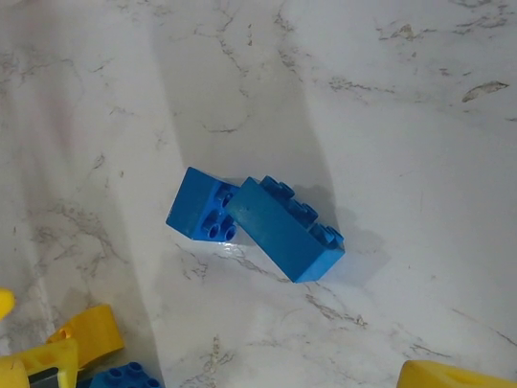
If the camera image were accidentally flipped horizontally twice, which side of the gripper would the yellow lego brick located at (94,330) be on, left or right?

left

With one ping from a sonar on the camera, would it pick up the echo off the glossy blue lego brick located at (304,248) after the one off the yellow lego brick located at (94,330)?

no

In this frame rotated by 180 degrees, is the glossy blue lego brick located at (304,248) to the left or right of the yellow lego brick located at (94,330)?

left

